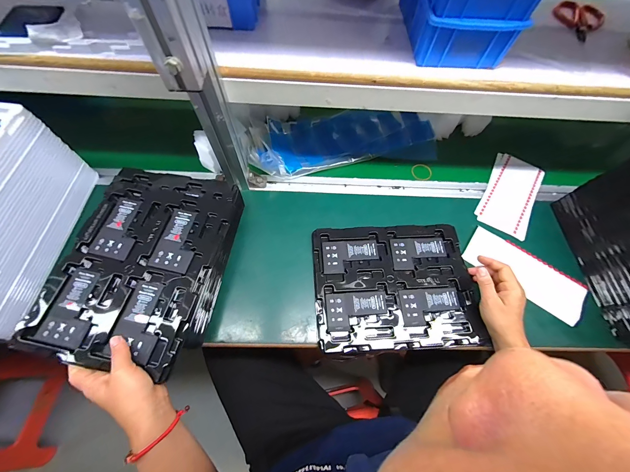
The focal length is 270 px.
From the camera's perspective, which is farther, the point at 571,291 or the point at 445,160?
the point at 445,160

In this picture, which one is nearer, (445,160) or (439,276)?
(439,276)

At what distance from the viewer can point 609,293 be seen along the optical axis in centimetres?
46.5

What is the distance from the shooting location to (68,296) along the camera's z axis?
1.250 feet

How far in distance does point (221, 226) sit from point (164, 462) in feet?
1.020

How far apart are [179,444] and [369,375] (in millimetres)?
882

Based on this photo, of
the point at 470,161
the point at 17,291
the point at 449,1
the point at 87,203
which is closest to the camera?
the point at 449,1

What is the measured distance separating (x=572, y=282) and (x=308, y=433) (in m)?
0.583

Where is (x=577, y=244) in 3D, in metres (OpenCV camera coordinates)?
(0.510, 0.017, 0.514)

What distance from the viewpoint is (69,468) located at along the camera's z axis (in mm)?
1016

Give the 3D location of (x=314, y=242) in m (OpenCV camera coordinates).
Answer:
(0.000, 0.012, 0.496)

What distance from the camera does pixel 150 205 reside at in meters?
0.447

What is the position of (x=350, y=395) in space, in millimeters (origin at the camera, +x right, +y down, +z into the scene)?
(118, 523, 869)

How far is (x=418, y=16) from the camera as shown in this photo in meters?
0.379

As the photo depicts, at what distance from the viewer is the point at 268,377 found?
567 mm

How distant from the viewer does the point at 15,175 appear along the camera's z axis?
0.408 metres

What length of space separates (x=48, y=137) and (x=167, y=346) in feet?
1.340

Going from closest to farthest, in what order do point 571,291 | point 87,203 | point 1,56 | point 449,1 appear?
1. point 449,1
2. point 1,56
3. point 571,291
4. point 87,203

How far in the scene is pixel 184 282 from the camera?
0.394 m

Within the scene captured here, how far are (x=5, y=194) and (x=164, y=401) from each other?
0.387 metres

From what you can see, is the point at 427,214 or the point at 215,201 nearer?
the point at 215,201

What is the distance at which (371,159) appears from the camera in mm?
602

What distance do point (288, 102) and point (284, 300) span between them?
33.2cm
